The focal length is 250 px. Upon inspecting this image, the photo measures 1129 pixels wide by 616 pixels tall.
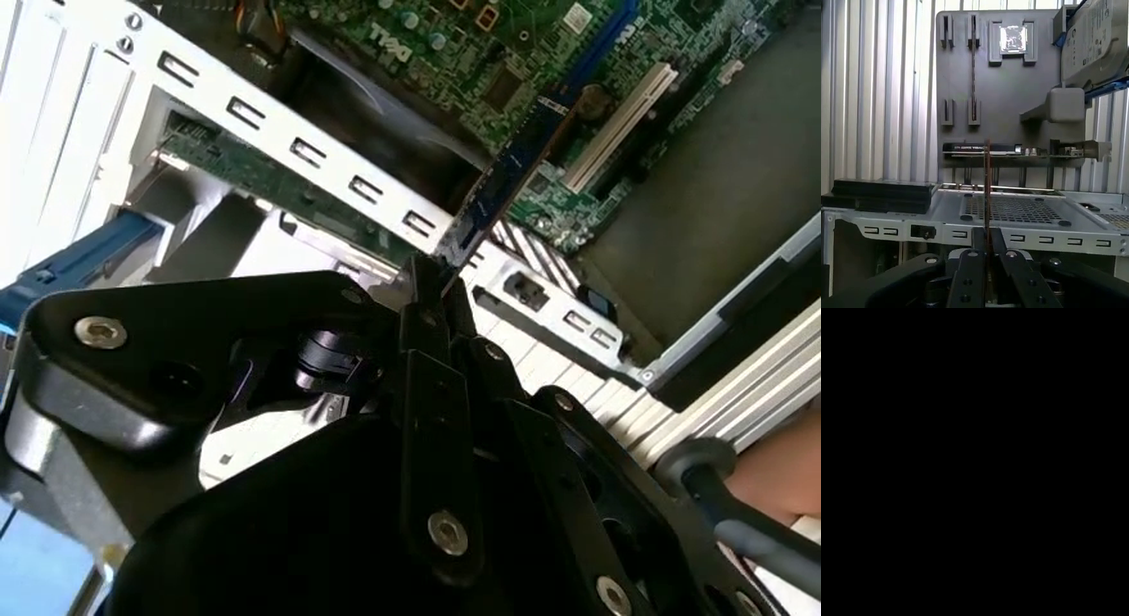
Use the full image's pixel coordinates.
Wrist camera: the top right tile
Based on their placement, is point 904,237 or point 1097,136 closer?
point 904,237

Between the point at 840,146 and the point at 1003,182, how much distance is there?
0.784 ft

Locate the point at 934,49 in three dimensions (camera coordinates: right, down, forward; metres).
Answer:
(-0.057, -0.145, 0.351)

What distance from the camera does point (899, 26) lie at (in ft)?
1.15

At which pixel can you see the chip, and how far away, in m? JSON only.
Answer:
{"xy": [1012, 38], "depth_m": 0.334}

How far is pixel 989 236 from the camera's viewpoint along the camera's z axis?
14.9cm

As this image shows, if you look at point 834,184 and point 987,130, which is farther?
point 987,130

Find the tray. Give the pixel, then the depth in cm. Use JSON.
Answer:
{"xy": [1005, 90], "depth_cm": 34.9}

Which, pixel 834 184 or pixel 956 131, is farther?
pixel 956 131

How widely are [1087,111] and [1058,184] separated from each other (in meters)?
0.11

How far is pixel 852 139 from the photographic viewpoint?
1.167ft

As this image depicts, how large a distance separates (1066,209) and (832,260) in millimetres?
218

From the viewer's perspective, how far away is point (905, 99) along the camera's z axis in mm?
354

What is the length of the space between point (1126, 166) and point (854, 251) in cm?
38.0

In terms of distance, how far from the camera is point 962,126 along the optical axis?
0.35 m

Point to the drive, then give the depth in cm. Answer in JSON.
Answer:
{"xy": [1095, 38], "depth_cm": 25.4}

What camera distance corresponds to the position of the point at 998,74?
0.35 m

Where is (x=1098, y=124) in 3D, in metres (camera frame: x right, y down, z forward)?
(0.174, -0.042, 0.362)

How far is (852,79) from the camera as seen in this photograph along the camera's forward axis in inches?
13.84

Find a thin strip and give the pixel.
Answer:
[986,186]

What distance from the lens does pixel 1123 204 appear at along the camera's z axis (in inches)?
13.74
